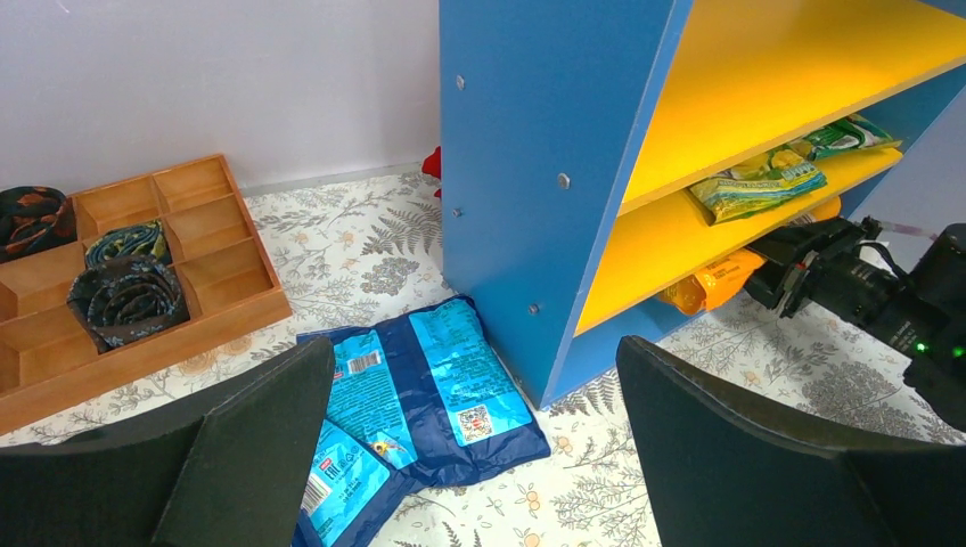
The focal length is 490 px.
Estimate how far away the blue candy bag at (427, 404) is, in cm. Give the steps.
Actual span: about 17.3 cm
Endpoints: (393, 319), (459, 484)
Span in the image = sqrt((459 - 393)^2 + (484 - 319)^2) = 178 px
Depth = focal length * actual span / span in the image = 490 * 17.3 / 178 = 47.6 cm
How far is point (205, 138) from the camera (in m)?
0.615
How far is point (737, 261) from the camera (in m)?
0.482
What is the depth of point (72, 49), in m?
0.501
